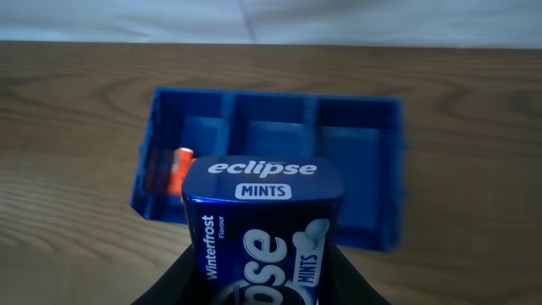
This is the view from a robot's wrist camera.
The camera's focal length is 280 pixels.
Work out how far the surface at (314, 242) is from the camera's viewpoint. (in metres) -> Roughly 0.066 metres
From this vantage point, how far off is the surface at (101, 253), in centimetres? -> Roughly 39.4 centimetres
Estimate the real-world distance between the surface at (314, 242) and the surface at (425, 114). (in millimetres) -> Roughly 385 millimetres
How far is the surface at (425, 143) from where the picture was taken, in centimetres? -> Roughly 37.3 centimetres
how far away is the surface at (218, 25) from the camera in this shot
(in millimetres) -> Roughly 408 millimetres
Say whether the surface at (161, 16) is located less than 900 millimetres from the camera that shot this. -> Yes
